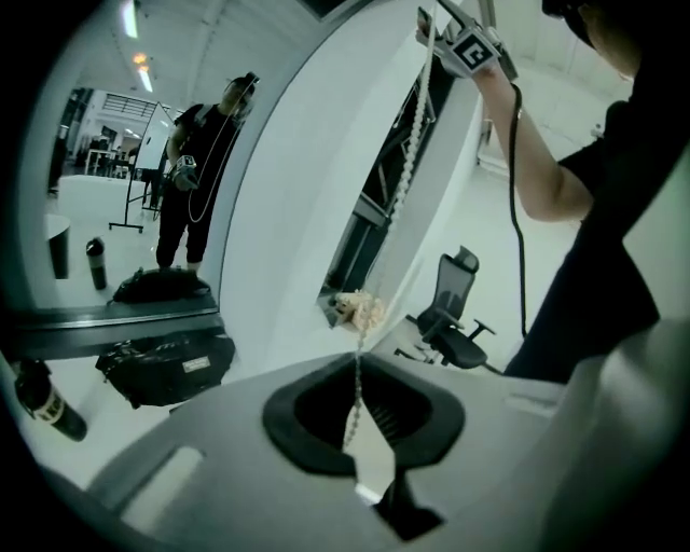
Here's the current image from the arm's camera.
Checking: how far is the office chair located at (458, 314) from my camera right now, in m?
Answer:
That's 1.158 metres.
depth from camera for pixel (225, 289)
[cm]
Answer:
Depth: 40.6 centimetres.
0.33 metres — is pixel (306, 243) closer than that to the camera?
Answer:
Yes.
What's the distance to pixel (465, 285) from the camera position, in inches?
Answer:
It's roughly 45.4 inches from the lens.
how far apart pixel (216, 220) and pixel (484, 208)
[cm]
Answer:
That's roughly 256.6 centimetres.
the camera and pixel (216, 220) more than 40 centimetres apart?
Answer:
Yes.
